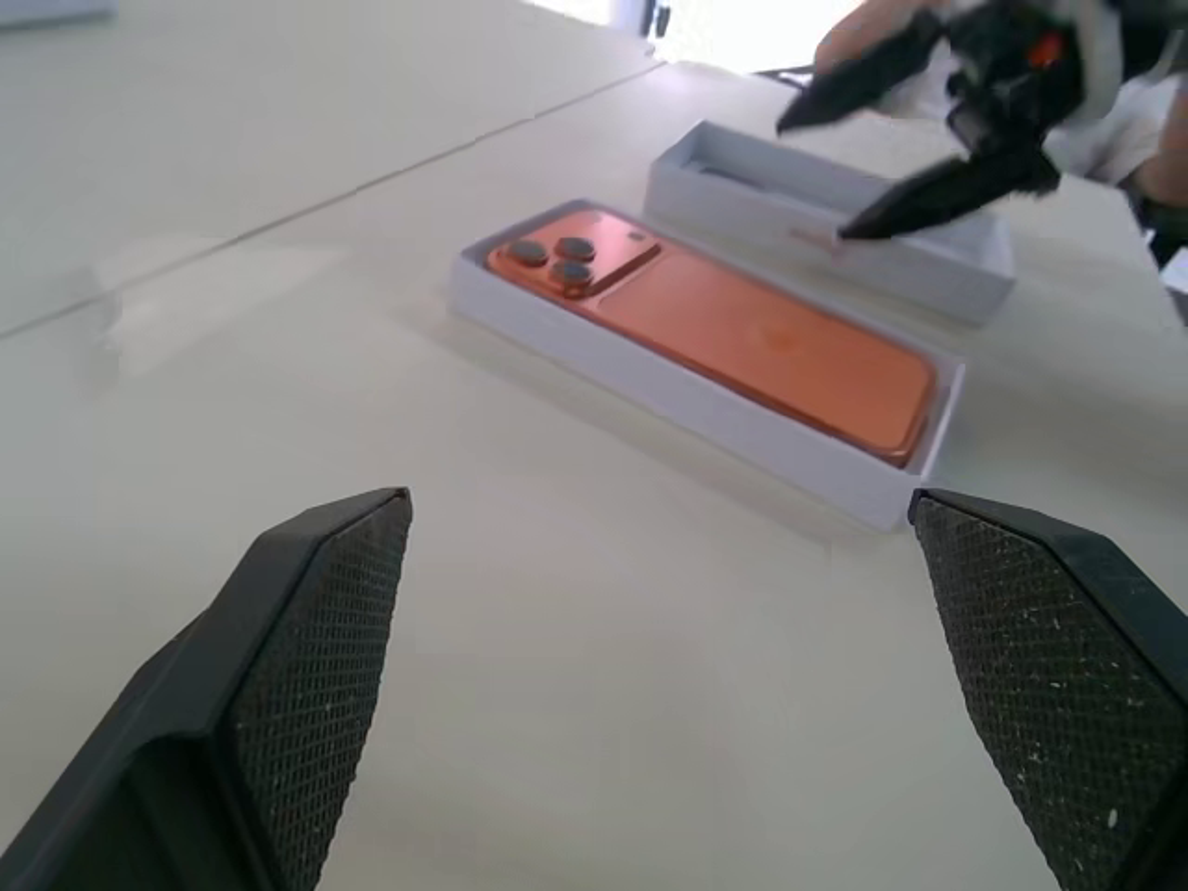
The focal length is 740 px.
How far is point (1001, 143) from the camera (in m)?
0.281
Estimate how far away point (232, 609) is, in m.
0.066
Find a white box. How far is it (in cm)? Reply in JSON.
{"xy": [724, 184], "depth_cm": 36.2}
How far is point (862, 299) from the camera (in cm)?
34.8
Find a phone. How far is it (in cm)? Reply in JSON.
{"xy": [806, 362], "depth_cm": 24.8}
